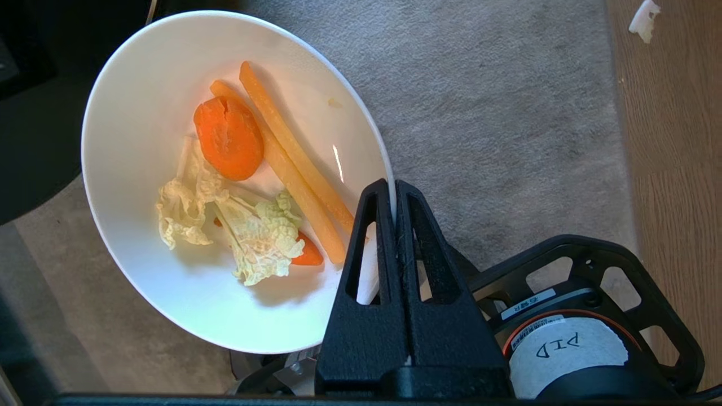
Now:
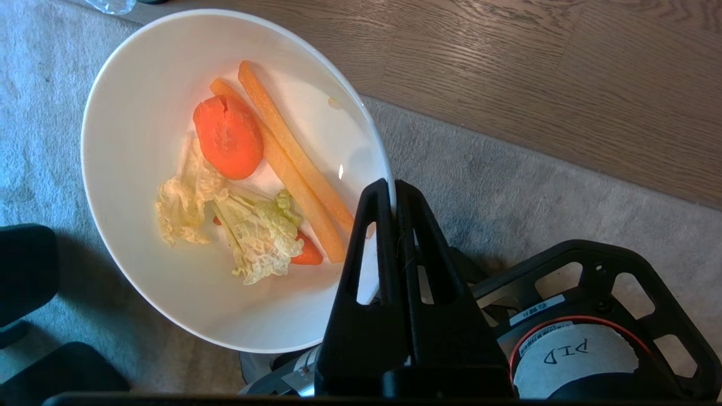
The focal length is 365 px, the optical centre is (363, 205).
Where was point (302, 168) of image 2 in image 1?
moved
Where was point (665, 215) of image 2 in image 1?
[705, 262]
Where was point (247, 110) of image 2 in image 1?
moved
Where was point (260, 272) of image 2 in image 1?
moved
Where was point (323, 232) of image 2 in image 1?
moved
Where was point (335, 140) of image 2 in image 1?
moved
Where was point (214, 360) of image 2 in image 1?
hidden
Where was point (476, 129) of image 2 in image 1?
[564, 131]
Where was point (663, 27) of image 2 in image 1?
out of view
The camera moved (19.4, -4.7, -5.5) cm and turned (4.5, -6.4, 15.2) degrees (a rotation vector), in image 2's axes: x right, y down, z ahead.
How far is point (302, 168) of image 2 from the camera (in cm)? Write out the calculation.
In image 1: it moved, so can't triangulate
Estimated depth ~ 15.1 cm
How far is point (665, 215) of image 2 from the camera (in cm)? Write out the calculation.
In image 1: (705, 262)
Lens distortion: small
With the camera's turn undone = (705, 262) rotated by (-4.5, 6.4, -15.2) degrees = (801, 190)
Disparity in x = 801 - 665 = 136 px
Pixels from centre = 801 - 363 = 438 px
Depth = (focal length * move right - pixels from centre * move ahead) / disparity = (365 * 19.4 - 438 * (-5.5)) / 136 = (7081 - (-2409)) / 136 = 9490 / 136 = 69.8 cm
